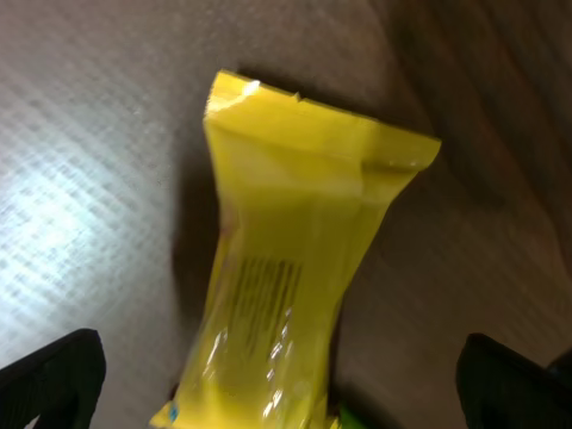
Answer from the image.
Query: The spot at (141, 274) — depth (mm)? Leave out the unit.
Result: 127
Query: what is the distance from camera to the spot at (172, 261) minus the distance to the spot at (48, 53)
I need it in mm. Leave out the unit.
Result: 21
Query: Give the 3D distance separating the spot at (141, 274) and the spot at (560, 35). I need it in mm. Leave out the unit.
Result: 159
